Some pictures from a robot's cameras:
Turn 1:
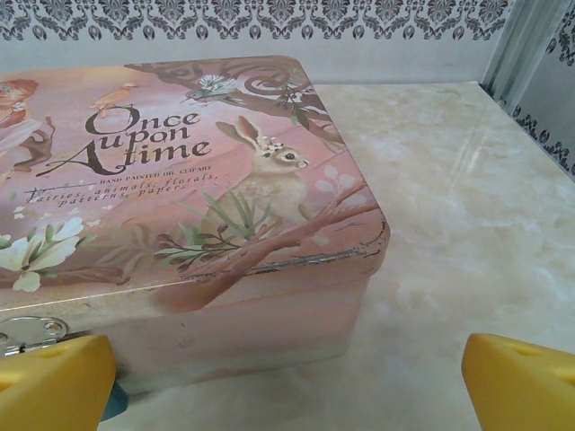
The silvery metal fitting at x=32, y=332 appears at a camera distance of 11.0 cm.
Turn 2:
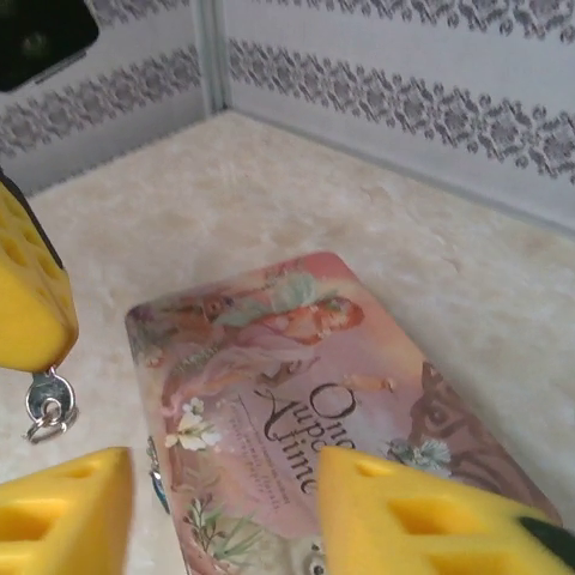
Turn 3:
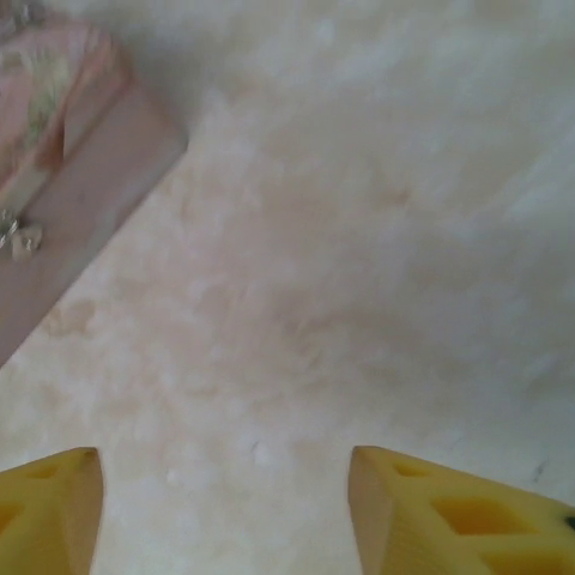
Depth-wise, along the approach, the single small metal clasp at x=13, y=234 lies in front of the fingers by 19.0 cm.
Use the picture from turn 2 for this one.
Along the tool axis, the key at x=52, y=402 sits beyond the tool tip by 3.6 cm.
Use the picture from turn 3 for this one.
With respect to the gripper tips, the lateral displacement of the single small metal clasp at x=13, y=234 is 12.0 cm to the left.
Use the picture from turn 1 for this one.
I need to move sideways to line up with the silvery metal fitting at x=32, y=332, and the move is 8.1 cm to the left.
